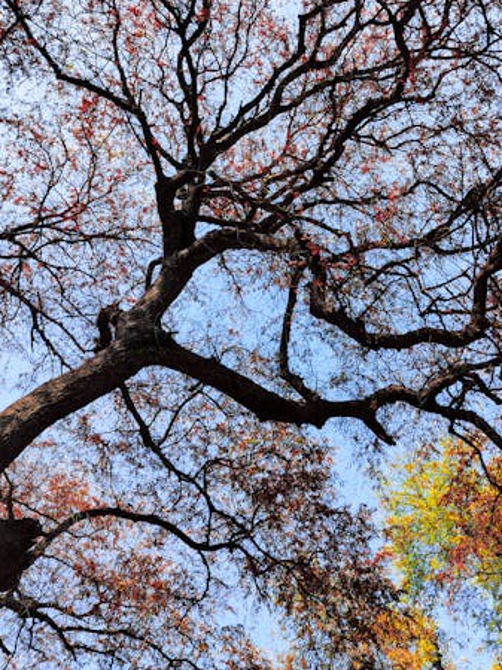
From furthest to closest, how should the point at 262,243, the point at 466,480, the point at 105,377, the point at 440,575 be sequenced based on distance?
the point at 440,575, the point at 466,480, the point at 262,243, the point at 105,377

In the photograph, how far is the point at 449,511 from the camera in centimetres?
1207

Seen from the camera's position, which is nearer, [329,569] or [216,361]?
[216,361]

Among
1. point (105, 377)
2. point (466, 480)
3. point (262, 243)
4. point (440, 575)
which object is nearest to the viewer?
point (105, 377)

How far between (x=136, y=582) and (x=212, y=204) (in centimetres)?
434

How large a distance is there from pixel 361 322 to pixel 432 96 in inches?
97.6

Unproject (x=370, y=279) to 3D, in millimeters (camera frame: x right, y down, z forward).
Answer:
(991, -467, 5032)

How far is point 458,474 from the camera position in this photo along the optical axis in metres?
7.50

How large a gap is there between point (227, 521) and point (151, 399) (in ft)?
5.25

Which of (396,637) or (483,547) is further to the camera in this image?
(483,547)

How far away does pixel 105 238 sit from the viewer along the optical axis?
7.23m

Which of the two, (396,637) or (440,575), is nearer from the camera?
(396,637)

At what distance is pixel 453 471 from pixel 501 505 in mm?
2809

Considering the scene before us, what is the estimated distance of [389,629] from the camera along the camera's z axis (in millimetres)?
5908

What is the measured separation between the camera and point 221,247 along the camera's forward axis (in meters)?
5.89

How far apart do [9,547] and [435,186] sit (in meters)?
4.74

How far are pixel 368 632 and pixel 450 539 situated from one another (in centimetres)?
705

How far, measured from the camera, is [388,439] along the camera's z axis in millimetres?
5222

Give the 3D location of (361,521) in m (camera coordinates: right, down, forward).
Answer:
(1.12, 1.89, 6.29)

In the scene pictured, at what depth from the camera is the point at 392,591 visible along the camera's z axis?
5.82 meters

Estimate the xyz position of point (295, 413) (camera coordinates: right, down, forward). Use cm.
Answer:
(38, 65, 520)

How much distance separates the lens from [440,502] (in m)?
12.3

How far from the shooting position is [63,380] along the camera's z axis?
14.4 feet
